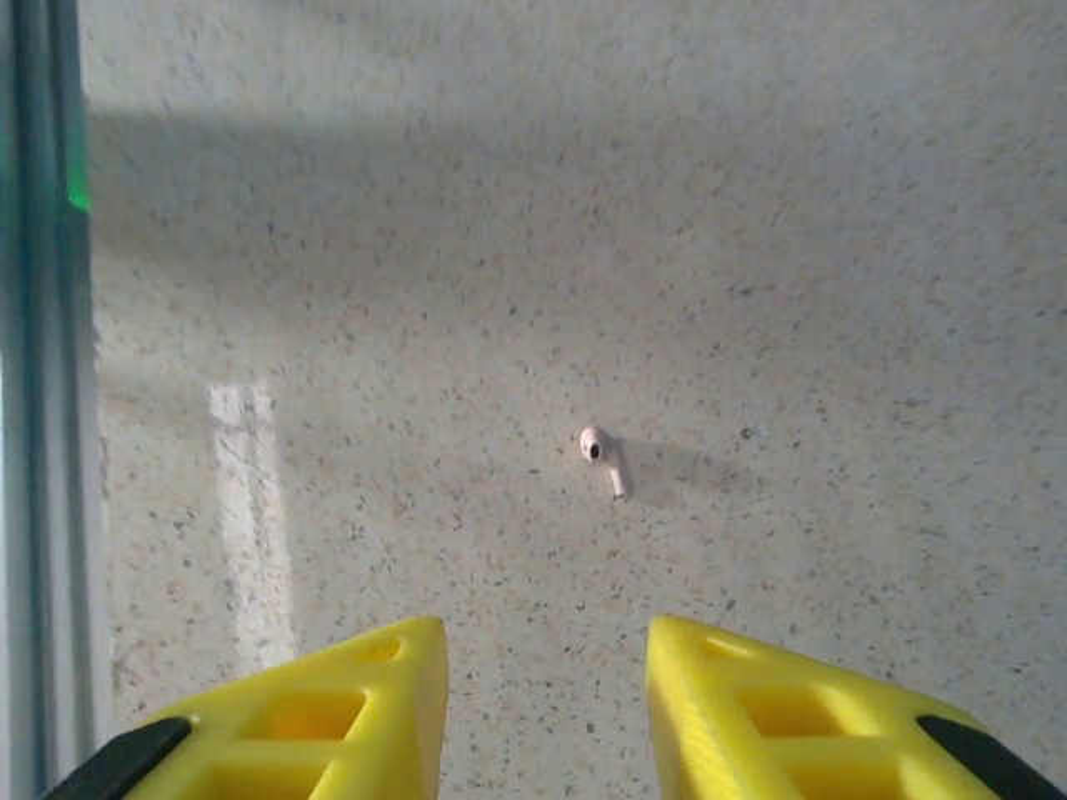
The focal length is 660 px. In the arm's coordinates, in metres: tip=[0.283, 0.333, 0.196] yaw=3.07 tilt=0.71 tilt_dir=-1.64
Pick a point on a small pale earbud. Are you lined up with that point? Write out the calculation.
Small pale earbud: at (597, 445)
Going straight down, the gripper lands at: (545, 600)
Offset right in the image: about 0.022 m
Offset up in the image: about 0.062 m
Image right, in the arm's axes = (cos(yaw), sin(yaw)) = (cos(3.07), sin(3.07)) = (-0.997, 0.072)
Image up, in the arm's axes = (-sin(yaw), cos(yaw)) = (-0.072, -0.997)
Move = offset right * image right + offset up * image up = 0.022 * (-0.997, 0.072) + 0.062 * (-0.072, -0.997) = (-0.026, -0.060) m
New position = tip + move = (0.283, 0.333) + (-0.026, -0.060) = (0.257, 0.273) m
Length of the move = sqrt((-0.026)^2 + (-0.060)^2) = 0.065 m
Lined up (within 0.02 m)? 0.065 >= 0.02, so no
